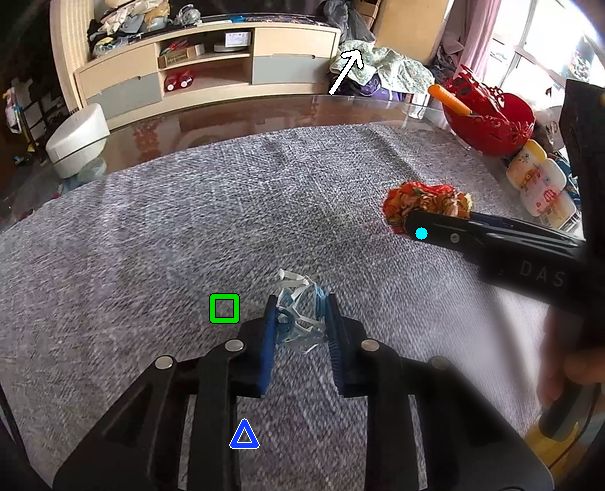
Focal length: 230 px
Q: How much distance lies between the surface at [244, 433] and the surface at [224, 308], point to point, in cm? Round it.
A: 7 centimeters
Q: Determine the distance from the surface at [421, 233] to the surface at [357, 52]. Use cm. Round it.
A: 151 centimeters
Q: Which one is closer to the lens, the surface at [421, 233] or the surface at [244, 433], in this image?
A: the surface at [244, 433]
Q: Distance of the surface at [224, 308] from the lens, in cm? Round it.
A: 13 centimeters
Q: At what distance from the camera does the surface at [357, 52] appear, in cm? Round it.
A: 105 centimeters
